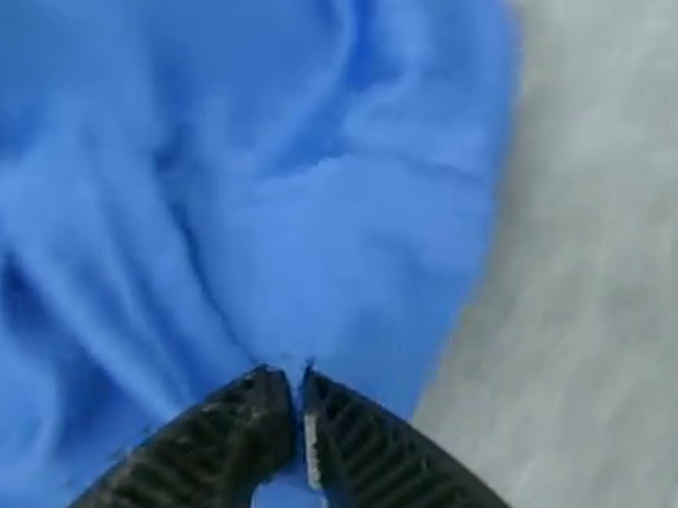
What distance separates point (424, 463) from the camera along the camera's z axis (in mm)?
105

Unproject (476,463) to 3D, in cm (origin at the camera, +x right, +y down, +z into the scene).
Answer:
(4.2, 6.5, 22.7)

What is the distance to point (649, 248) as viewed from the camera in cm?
23.2

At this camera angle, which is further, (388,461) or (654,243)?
(654,243)

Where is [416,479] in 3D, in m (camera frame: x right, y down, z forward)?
(0.011, 0.031, 0.102)

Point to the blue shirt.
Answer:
[163,181]

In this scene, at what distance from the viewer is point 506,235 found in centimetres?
22.8

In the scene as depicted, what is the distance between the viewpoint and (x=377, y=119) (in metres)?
0.206

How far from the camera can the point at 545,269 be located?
0.229 metres

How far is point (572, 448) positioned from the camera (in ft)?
0.755

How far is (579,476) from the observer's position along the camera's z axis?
0.231 metres

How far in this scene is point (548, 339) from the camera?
0.229m

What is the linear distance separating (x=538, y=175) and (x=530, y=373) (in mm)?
62

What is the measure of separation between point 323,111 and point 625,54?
9.8 centimetres

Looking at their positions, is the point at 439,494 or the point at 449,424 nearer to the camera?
the point at 439,494

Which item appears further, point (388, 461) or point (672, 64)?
point (672, 64)

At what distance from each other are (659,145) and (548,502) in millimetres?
117

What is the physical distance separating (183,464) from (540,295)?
15.2cm
